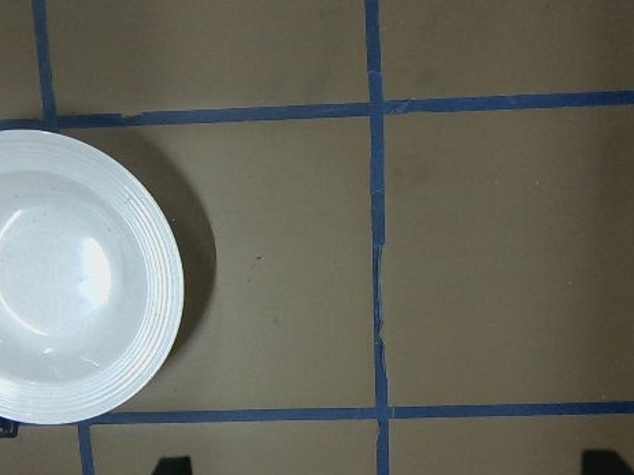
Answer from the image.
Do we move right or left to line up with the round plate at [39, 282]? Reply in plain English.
For alignment with the round plate, the direction of travel is left.

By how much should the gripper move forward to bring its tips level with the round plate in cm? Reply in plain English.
The remaining forward travel before the fingers are even with the round plate is 33.3cm.

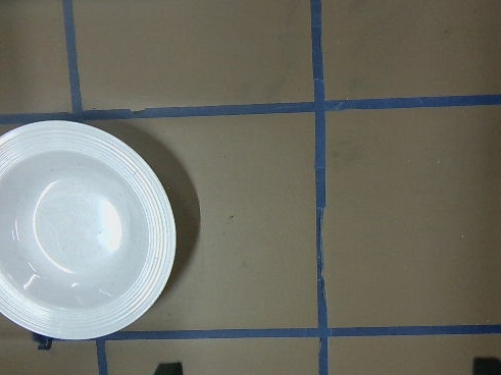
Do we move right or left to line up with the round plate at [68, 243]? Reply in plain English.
For alignment with the round plate, the direction of travel is left.

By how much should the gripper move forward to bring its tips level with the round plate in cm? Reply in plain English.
The remaining forward travel before the fingers are even with the round plate is 33.5cm.

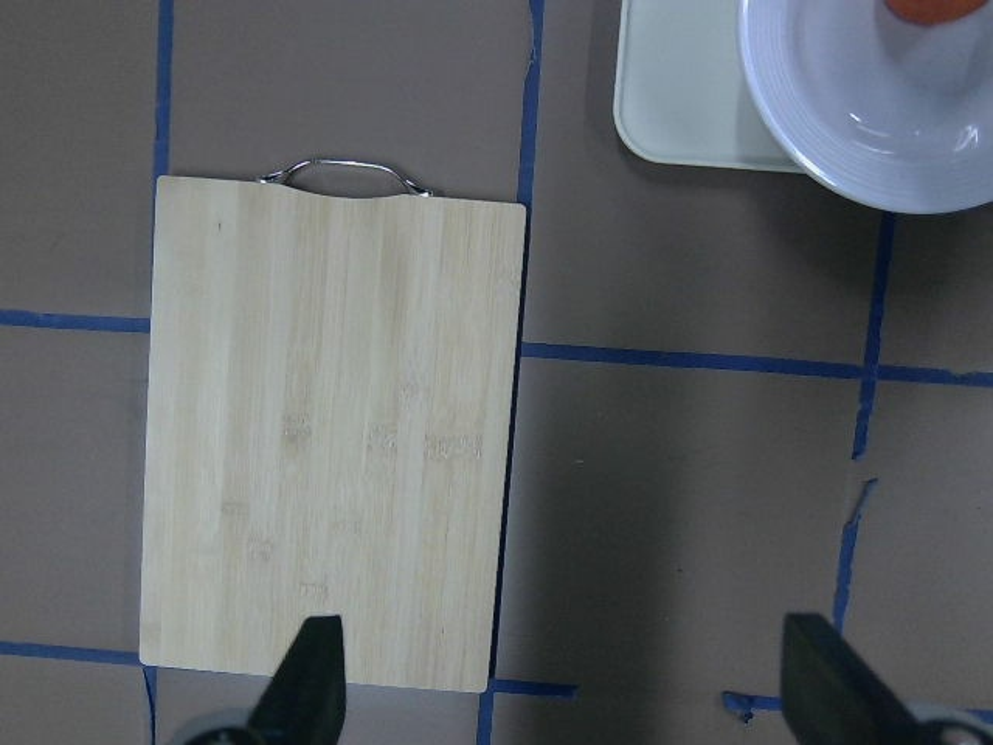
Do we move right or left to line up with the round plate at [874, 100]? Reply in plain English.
For alignment with the round plate, the direction of travel is right.

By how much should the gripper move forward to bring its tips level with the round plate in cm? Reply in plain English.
The remaining forward travel before the fingers are even with the round plate is 32.6cm.

